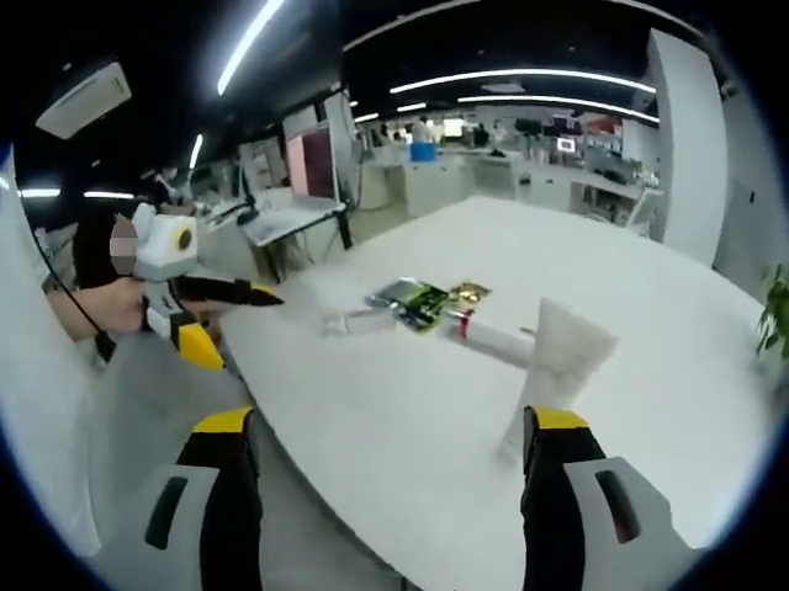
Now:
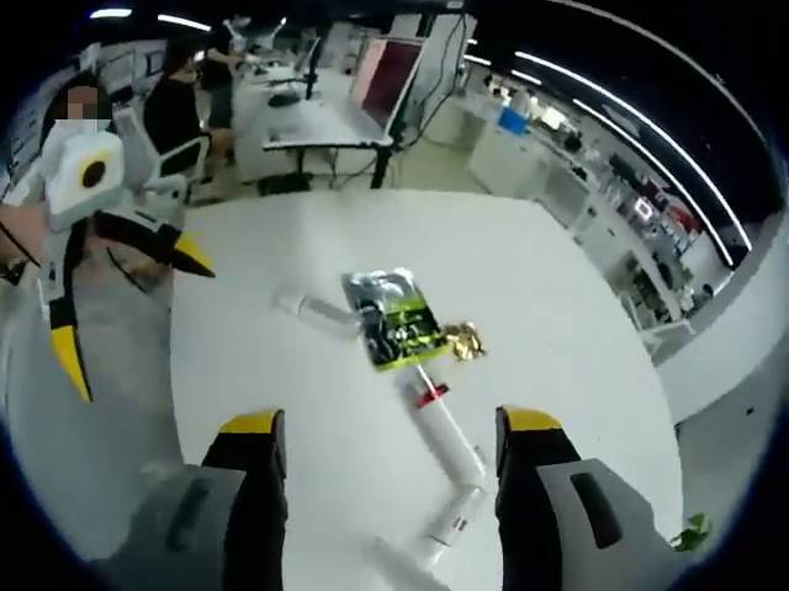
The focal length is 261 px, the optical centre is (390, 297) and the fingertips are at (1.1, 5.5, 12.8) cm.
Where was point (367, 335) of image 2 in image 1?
[403, 317]
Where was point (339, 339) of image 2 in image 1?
[383, 330]
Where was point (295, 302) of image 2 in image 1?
[340, 320]
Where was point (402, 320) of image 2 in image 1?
[421, 301]
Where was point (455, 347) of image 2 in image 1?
[466, 297]
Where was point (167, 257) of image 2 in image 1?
[244, 300]
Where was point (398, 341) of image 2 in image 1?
[425, 312]
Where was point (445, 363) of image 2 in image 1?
[465, 306]
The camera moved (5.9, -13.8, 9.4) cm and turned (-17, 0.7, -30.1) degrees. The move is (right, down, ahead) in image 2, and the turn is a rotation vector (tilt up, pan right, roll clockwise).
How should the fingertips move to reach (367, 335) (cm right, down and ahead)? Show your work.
Same point in image 1: (403, 317)
Lens distortion: small
With the camera's turn undone = (403, 317) rotated by (17, -0.7, 30.1) degrees = (408, 245)
Shift in y = 245 - 335 = -90 px
Pixels from centre = 245 - 297 = -52 px
Depth = (focal length × move down - pixels from centre × move ahead) / shift = (261 × (-13.8) - (-52) × 9.4) / (-90) = (-3601.8 - (-488.8)) / (-90) = -3113 / (-90) = 34.6 cm
Right of the camera = (x - centre x) × depth / focal length = (367 - 390) × 34.6 / 261 = -3.0 cm
Down from the camera = (y - centre y) × depth / focal length = (335 - 297) × 34.6 / 261 = 5.0 cm
Offset = (right, down, depth) - fingertips = (-3.0, 5.0, 34.6) - (1.1, 5.5, 12.8) = (-4.1, -0.5, 21.8) cm
If I closed now, would that point be between the fingertips? no
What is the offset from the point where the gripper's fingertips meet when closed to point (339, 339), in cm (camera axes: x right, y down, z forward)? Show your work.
Same point in image 1: (383, 330)
Lens distortion: small
With the camera's turn undone = (383, 330) rotated by (17, -0.7, 30.1) degrees = (384, 247)
Shift in y = 247 - 339 = -92 px
Pixels from centre = 247 - 297 = -50 px
Depth = (focal length × move down - pixels from centre × move ahead) / shift = (261 × (-13.8) - (-50) × 9.4) / (-92) = (-3601.8 - (-470)) / (-92) = -3131.8 / (-92) = 34.0 cm
Right of the camera = (x - centre x) × depth / focal length = (339 - 390) × 34.0 / 261 = -6.6 cm
Down from the camera = (y - centre y) × depth / focal length = (339 - 297) × 34.0 / 261 = 5.5 cm
Offset = (right, down, depth) - fingertips = (-6.6, 5.5, 34.0) - (1.1, 5.5, 12.8) = (-7.7, 0.0, 21.2) cm
If I closed now, would that point be between the fingertips? no
